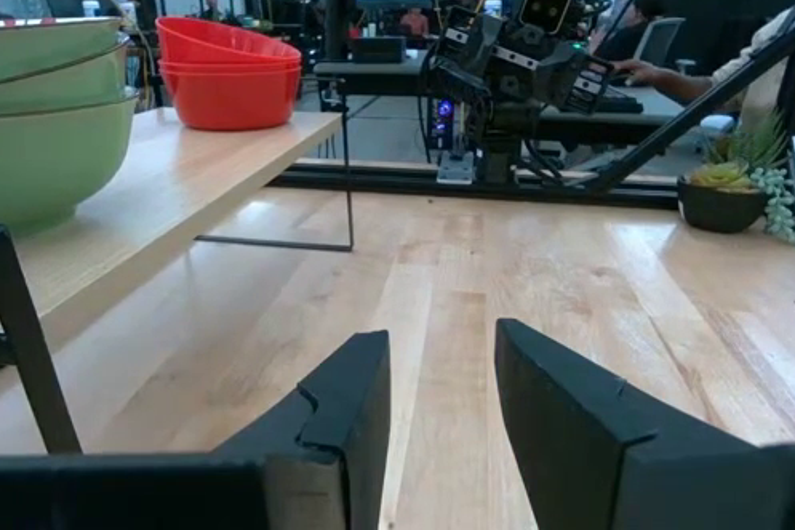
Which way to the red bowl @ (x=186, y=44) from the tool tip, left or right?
Left.
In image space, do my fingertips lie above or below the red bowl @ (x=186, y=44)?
Below.
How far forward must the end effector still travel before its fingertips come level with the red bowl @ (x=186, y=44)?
Around 0.321 meters.
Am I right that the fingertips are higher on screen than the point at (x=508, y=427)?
Yes.
